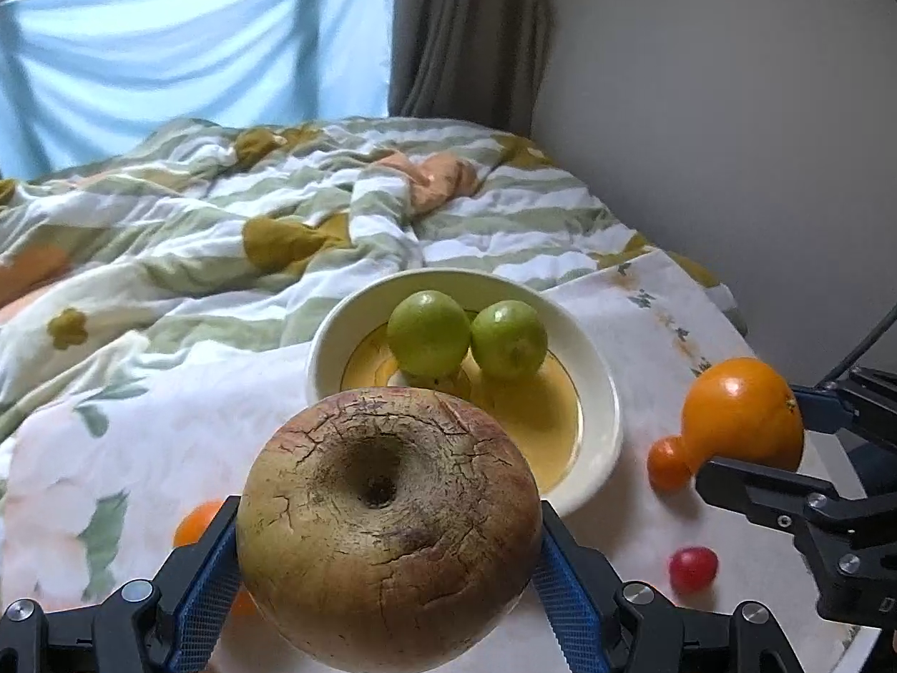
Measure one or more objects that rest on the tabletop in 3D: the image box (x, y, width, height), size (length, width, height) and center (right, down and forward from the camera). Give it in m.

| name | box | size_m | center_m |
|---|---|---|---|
| red radish | [668, 546, 51, 48] | [0.034, 0.026, 0.023] | [0.156, 0.138, 0.215] |

